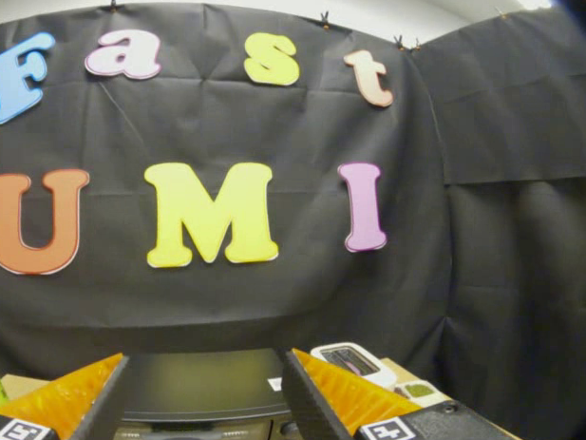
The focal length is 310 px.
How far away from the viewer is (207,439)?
0.289 m

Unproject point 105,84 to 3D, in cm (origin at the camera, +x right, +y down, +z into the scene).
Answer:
(-49.3, -46.6, 69.0)

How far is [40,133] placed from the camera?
1.971 ft

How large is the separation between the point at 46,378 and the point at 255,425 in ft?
2.066

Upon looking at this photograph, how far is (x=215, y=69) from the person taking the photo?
817 millimetres

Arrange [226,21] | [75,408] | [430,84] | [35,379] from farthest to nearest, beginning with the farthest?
1. [430,84]
2. [226,21]
3. [35,379]
4. [75,408]

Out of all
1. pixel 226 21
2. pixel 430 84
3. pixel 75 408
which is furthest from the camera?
pixel 430 84

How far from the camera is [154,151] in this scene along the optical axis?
736mm

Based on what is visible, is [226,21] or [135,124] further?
[226,21]

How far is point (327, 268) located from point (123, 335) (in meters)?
0.563

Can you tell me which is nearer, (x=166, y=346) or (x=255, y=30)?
(x=166, y=346)

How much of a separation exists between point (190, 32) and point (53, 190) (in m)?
0.709

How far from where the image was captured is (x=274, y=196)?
0.838m

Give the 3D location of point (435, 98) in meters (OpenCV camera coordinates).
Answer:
(0.616, -0.559, 1.081)

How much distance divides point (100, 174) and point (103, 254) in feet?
0.780

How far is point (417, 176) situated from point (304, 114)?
46.1 cm

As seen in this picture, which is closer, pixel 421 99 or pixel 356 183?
pixel 356 183

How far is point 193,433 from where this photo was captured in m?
0.290

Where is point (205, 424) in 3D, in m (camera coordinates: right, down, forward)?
(-0.090, 0.294, 0.299)

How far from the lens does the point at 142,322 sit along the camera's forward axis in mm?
628

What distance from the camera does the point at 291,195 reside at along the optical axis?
856 millimetres

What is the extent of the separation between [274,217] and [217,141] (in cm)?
28.1

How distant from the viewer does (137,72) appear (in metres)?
0.727
